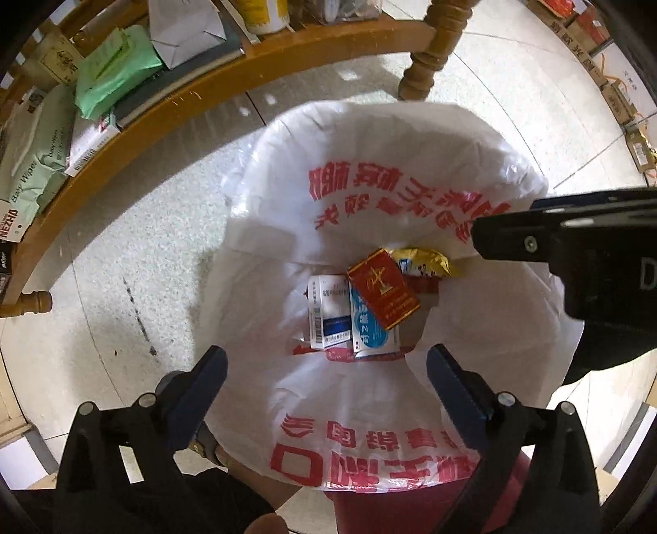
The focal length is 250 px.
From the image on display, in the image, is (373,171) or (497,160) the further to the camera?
(373,171)

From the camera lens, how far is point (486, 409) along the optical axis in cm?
6.0

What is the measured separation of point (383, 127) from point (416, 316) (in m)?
0.239

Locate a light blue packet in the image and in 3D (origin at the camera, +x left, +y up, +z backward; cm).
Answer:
(369, 330), at (-5.3, -6.6, -30.0)

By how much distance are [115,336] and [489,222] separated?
526 mm

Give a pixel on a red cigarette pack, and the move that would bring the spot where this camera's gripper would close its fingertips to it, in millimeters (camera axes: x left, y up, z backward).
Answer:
(384, 294), offset (-67, 14, -157)

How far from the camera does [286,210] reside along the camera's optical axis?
0.154 metres

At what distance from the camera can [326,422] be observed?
0.555ft

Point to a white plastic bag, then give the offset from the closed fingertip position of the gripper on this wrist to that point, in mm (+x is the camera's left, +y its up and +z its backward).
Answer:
(393, 173), offset (-49, 109, -36)

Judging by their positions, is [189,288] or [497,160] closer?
[497,160]

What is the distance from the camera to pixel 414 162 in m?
0.148

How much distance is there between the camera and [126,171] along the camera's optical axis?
334mm

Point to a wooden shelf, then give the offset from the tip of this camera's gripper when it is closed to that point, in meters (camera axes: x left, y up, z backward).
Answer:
[230,86], offset (0.098, 0.231, -0.060)

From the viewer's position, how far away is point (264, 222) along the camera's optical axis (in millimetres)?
130

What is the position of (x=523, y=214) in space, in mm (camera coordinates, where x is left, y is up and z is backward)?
(-68, 21, -65)

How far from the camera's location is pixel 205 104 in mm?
198

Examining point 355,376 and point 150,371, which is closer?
point 355,376

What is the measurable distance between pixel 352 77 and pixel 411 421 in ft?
1.673

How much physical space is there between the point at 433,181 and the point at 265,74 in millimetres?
205

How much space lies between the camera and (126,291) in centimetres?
33.0

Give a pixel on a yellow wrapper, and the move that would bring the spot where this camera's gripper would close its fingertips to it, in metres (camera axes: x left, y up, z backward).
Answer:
[425, 263], offset (-0.111, 0.050, -0.136)

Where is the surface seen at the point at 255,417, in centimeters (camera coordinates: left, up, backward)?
(4.6, -9.0, -14.0)
